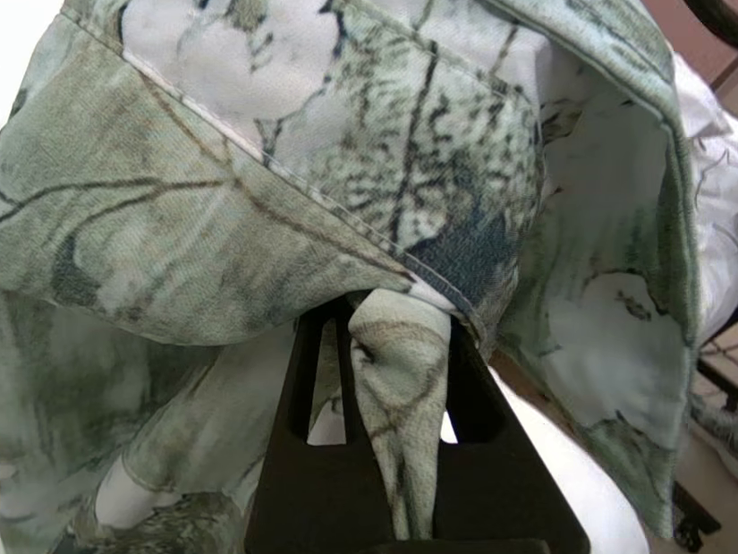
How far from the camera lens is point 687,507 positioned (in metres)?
1.502

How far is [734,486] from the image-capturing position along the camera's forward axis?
1677 mm

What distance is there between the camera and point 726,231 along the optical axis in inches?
48.09

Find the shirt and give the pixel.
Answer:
(245, 144)

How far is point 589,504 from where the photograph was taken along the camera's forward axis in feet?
1.990
